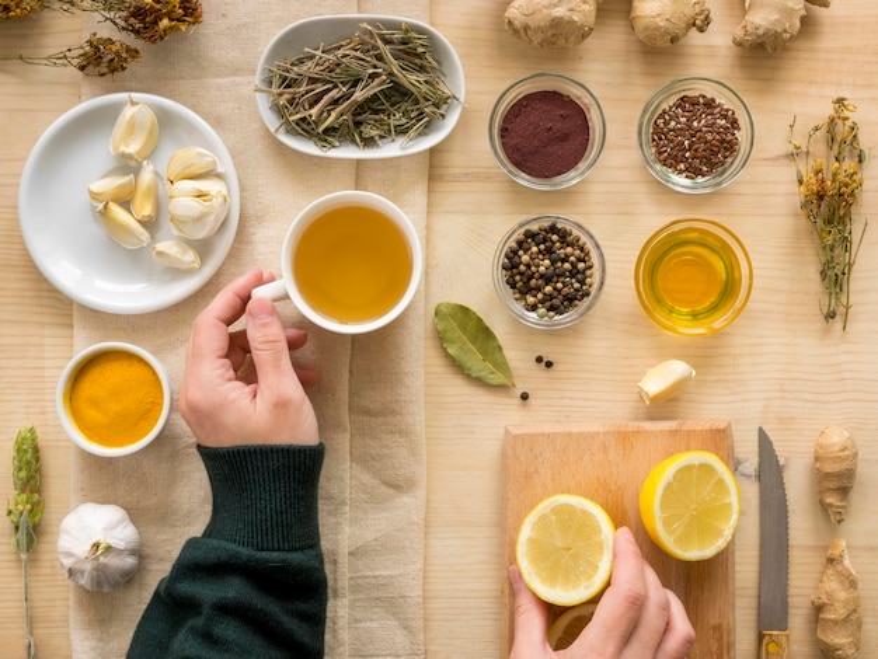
(1) What is the distance between the camera and the white bowl with dried herbs at pixel (359, 90) in mm? A rough figure will do. Tell me briefly.
Solution: 851mm, roughly.
(2) please estimate depth for the white teacup at pixel (349, 262)
Answer in mm. A rough figure will do. Tell me briefly.
Solution: Its depth is about 837mm.
(3) does the white plate at pixel (80, 227) exceed 2000mm in distance from the camera
Solution: No
